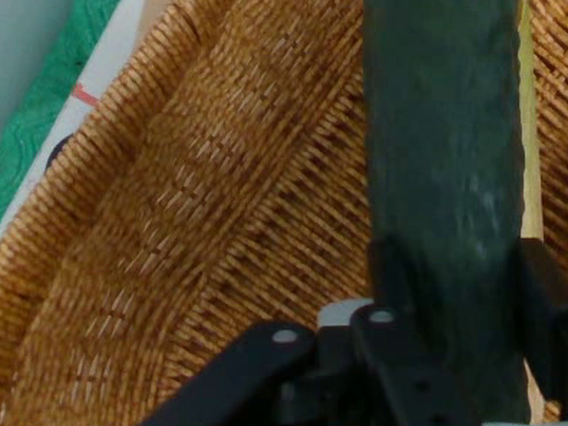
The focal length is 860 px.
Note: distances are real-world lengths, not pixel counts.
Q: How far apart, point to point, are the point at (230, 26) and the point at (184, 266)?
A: They're about 8.8 cm apart.
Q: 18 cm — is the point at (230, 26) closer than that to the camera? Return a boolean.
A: false
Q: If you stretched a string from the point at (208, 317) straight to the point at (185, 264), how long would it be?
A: 2.1 cm or so.
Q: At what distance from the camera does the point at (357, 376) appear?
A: It's roughly 14.6 cm from the lens.
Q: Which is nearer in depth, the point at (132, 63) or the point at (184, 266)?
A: The point at (132, 63) is closer to the camera.
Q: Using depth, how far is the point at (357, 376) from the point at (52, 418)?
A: Straight line: 17.3 cm.
